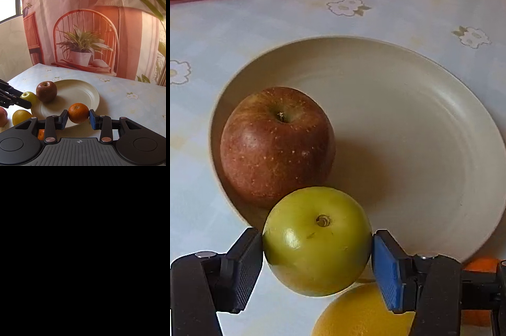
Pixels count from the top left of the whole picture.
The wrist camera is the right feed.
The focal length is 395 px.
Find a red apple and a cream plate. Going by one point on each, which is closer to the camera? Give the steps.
Red apple: pixel (277, 142), depth ≈ 18.5 cm
Cream plate: pixel (427, 126), depth ≈ 26.2 cm
Comparison: 18.5 < 26.2
Closer: red apple
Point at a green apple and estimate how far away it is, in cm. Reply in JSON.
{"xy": [318, 248], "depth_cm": 13.0}
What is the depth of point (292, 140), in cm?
18.7
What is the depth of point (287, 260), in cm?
13.1
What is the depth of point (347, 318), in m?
0.140
